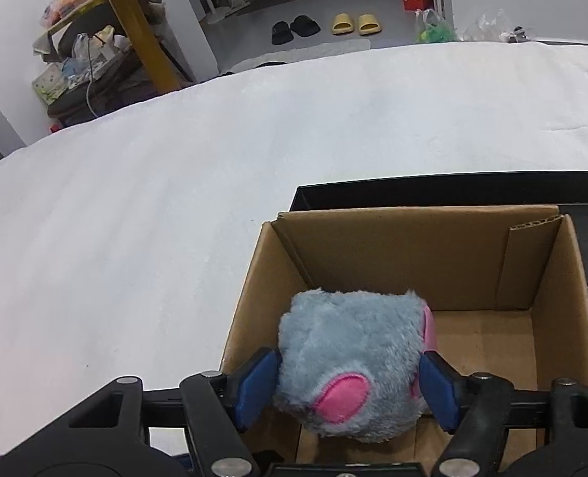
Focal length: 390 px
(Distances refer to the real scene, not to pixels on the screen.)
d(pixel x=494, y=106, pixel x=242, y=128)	12.2 inches
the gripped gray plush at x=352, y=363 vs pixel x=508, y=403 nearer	pixel x=508, y=403
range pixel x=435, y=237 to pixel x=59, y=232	20.8 inches
